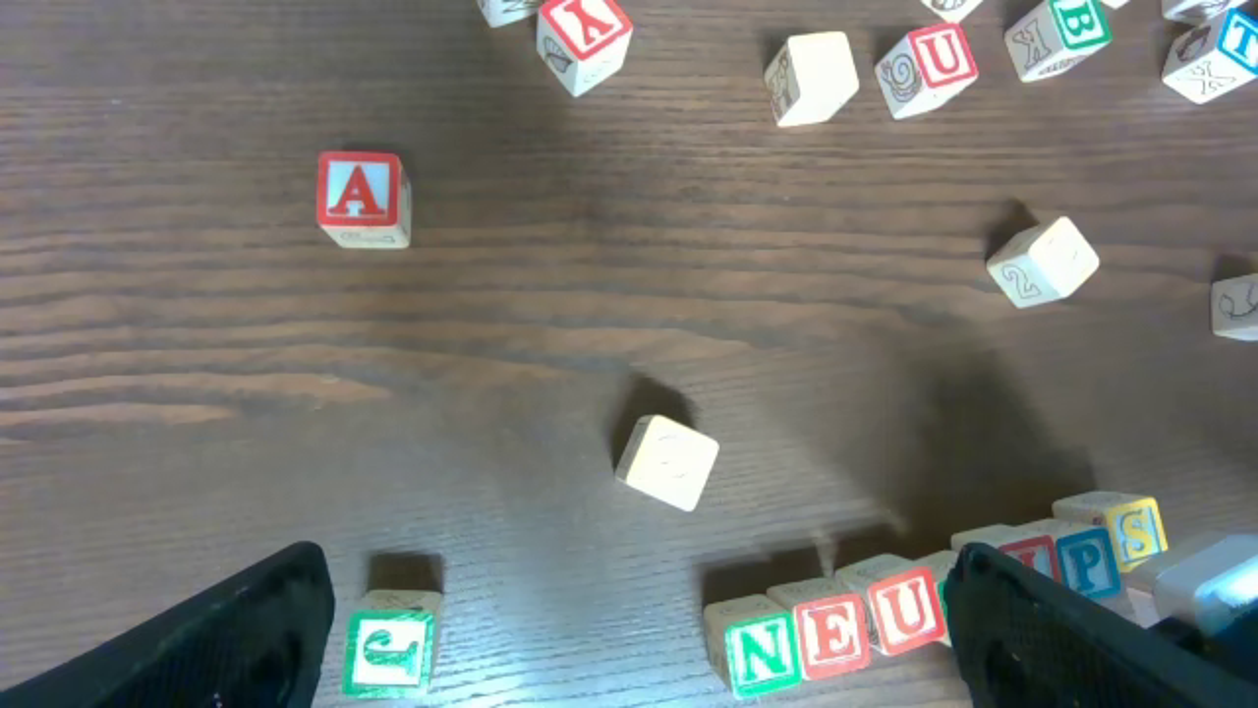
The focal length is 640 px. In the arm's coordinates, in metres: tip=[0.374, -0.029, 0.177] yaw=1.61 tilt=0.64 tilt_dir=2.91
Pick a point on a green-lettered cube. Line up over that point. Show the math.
Green-lettered cube: pixel (390, 651)
Where the gripper would land: (547, 497)
Gap right in the picture ≈ -0.056 m
Gap up in the picture ≈ -0.053 m
Picture right, in the arm's axes = (cos(yaw), sin(yaw)) = (cos(1.61), sin(1.61)) = (-0.039, 0.999)
Picture up, in the arm's axes = (-sin(yaw), cos(yaw)) = (-0.999, -0.039)
Move = gap right * picture right + gap up * picture up = -0.056 * (-0.039, 0.999) + (-0.053) * (-0.999, -0.039) = (0.055, -0.054) m
Target = tip + move = (0.374, -0.029) + (0.055, -0.054) = (0.429, -0.083) m
Distance to move = sqrt(0.055^2 + (-0.054)^2) = 0.077 m
Lined up before the move (within 0.02 m)? 0.077 >= 0.02, so no
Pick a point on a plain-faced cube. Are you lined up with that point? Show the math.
Plain-faced cube: pixel (669, 459)
Where the gripper would land: (547, 497)
Gap right in the picture ≈ 0.047 m
Gap up in the picture ≈ 0.017 m
Picture right, in the arm's axes = (cos(yaw), sin(yaw)) = (cos(1.61), sin(1.61)) = (-0.039, 0.999)
Picture up, in the arm's axes = (-sin(yaw), cos(yaw)) = (-0.999, -0.039)
Move = gap right * picture right + gap up * picture up = 0.047 * (-0.039, 0.999) + 0.017 * (-0.999, -0.039) = (-0.019, 0.046) m
Target = tip + move = (0.374, -0.029) + (-0.019, 0.046) = (0.355, 0.017) m
Distance to move = sqrt((-0.019)^2 + 0.046^2) = 0.050 m
Lined up (within 0.02 m)? 0.050 >= 0.02, so no
